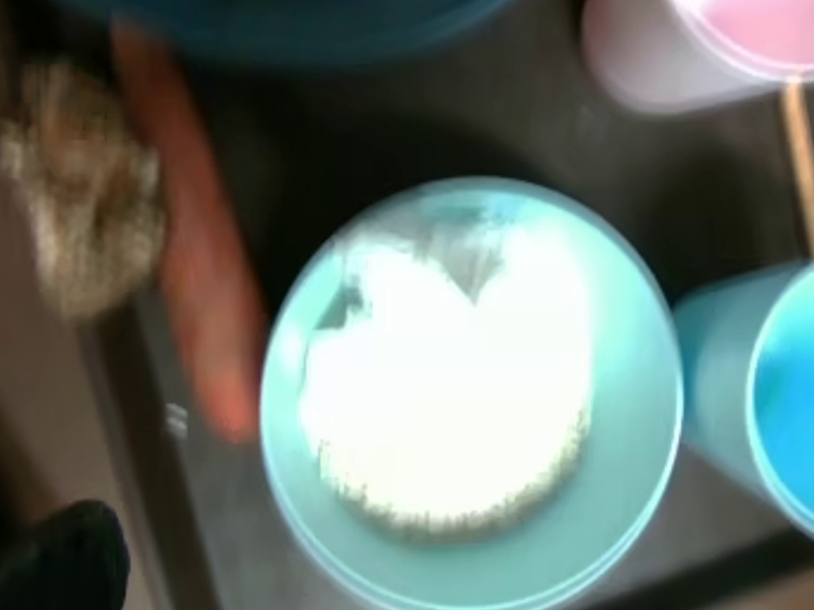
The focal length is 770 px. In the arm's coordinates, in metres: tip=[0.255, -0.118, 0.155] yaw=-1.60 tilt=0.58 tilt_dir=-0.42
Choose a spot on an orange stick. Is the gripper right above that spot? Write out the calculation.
Orange stick: at (191, 252)
Going straight down, the gripper lands at: (371, 407)
Offset right in the picture ~ -0.052 m
Offset up in the picture ~ 0.045 m
Picture right, in the arm's axes = (cos(yaw), sin(yaw)) = (cos(-1.60), sin(-1.60)) = (-0.029, -1.000)
Picture up, in the arm's axes = (-sin(yaw), cos(yaw)) = (1.000, -0.029)
Move = offset right * picture right + offset up * picture up = -0.052 * (-0.029, -1.000) + 0.045 * (1.000, -0.029) = (0.047, 0.051) m
Goal = tip + move = (0.255, -0.118) + (0.047, 0.051) = (0.302, -0.067) m
Distance to move = sqrt(0.047**2 + 0.051**2) = 0.069 m
Lined up (within 0.02 m)? 0.069 >= 0.02, so no
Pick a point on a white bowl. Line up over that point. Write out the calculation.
White bowl: at (471, 395)
Going straight down, the gripper lands at: (371, 407)
Offset right in the picture ~ 0.032 m
Offset up in the picture ~ 0.003 m
Picture right, in the arm's axes = (cos(yaw), sin(yaw)) = (cos(-1.60), sin(-1.60)) = (-0.029, -1.000)
Picture up, in the arm's axes = (-sin(yaw), cos(yaw)) = (1.000, -0.029)
Move = offset right * picture right + offset up * picture up = 0.032 * (-0.029, -1.000) + 0.003 * (1.000, -0.029) = (0.002, -0.032) m
Goal = tip + move = (0.255, -0.118) + (0.002, -0.032) = (0.257, -0.150) m
Distance to move = sqrt(0.002**2 + (-0.032)**2) = 0.032 m
Already lined up (within 0.02 m)? 0.032 >= 0.02, so no
